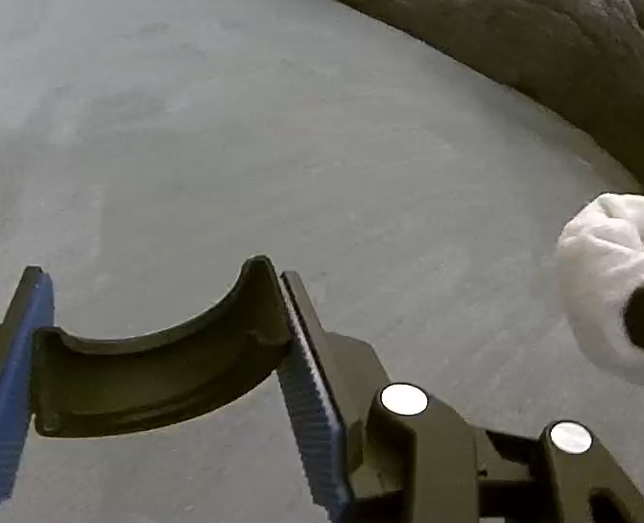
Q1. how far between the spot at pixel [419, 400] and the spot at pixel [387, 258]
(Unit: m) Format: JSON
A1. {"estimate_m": 0.174}

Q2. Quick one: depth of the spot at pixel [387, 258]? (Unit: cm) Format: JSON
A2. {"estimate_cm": 26.1}

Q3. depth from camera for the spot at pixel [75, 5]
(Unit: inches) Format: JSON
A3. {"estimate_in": 11.2}

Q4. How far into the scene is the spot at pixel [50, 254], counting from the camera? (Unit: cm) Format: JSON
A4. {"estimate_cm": 20.0}

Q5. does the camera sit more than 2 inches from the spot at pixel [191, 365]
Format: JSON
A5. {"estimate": true}

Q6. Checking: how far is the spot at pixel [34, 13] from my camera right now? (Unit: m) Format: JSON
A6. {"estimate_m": 0.269}

